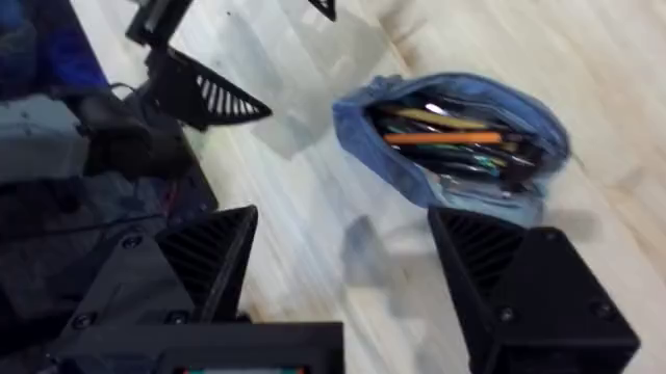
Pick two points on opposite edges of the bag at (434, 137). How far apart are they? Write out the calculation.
Real size: about 22.5 cm
Edge pixels: (334, 119), (565, 162)
Size in the image = sqrt((565 - 334)^2 + (162 - 119)^2) = 235 px
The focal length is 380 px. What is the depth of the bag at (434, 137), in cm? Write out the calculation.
Distance from the camera = focal length * real size / size in the image = 380 * 22.5 / 235 = 36.4 cm
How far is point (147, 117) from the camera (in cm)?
50.6
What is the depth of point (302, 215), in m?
0.459
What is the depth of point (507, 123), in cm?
36.4
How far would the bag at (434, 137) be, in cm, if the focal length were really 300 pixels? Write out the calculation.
Distance from the camera = focal length * real size / size in the image = 300 * 22.5 / 235 = 28.7 cm
